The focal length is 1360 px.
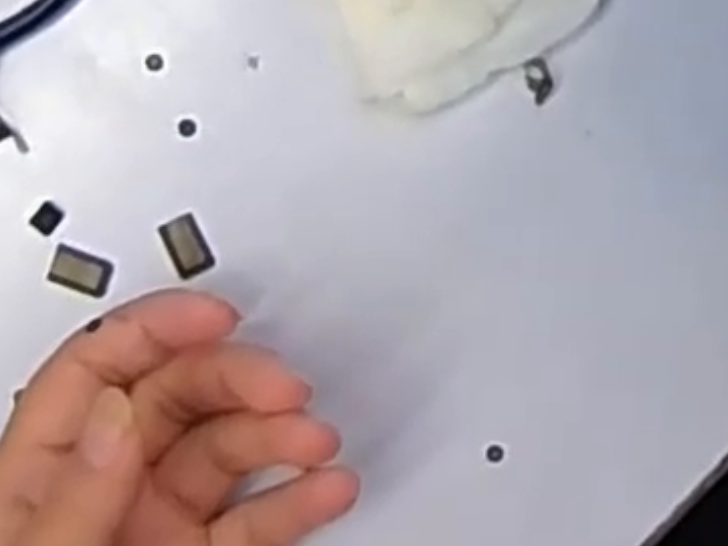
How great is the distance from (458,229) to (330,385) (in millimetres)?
56

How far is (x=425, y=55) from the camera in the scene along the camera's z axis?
0.367m

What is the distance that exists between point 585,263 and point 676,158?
0.126 ft

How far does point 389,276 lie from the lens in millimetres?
378

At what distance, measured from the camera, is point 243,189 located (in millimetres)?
379

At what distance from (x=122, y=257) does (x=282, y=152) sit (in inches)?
2.08

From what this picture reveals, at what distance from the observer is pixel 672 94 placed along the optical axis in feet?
1.231

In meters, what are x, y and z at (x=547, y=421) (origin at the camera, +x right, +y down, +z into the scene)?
(0.052, 0.042, 0.383)

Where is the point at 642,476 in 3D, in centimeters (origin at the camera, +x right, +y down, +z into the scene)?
(7.9, 5.8, 38.4)

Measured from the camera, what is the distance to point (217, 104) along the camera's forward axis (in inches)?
14.87

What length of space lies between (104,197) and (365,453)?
0.333 feet

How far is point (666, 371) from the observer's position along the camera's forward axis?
38.2 cm

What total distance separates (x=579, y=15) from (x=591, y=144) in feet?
0.116

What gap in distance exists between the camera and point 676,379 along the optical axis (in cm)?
38.3

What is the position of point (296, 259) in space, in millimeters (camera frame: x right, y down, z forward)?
(-19, -4, 378)

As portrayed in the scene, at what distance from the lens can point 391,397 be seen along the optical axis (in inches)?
15.02

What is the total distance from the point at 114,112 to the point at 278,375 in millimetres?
91

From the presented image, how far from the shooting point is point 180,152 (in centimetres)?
37.8
